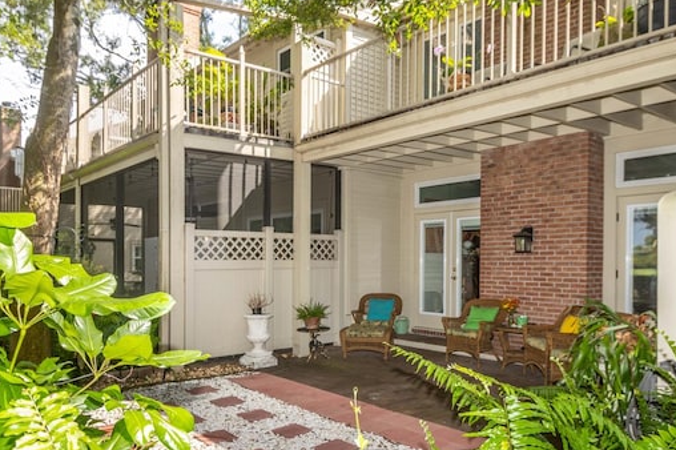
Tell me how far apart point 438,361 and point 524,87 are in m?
4.07

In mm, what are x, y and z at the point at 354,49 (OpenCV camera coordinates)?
(219, -2295, 6472)

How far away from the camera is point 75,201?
12.0 metres

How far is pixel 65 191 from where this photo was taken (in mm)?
12206

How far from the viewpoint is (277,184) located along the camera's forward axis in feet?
34.0

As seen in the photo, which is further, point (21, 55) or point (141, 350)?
point (21, 55)

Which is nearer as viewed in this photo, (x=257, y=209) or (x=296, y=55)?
(x=296, y=55)

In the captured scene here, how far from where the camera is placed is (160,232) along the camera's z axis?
264 inches

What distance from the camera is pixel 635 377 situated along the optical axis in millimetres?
1444

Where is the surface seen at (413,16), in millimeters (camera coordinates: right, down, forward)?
(732, -2027, 4803)

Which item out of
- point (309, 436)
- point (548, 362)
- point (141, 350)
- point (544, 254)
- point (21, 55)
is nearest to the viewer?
point (141, 350)

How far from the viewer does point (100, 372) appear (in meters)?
0.79

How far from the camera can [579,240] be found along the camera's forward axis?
6.32 meters

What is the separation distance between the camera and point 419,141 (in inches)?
267

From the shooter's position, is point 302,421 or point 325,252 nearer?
point 302,421

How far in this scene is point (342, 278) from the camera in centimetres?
831

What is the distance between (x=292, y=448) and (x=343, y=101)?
523cm

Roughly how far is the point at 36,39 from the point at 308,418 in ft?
31.8

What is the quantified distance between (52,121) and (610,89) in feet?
17.8

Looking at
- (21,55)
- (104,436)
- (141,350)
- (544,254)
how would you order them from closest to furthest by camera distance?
1. (141,350)
2. (104,436)
3. (544,254)
4. (21,55)

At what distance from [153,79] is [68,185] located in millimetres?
5821

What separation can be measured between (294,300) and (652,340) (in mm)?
5227

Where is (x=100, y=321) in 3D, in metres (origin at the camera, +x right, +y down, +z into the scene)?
(-2.57, 1.04, 5.34)
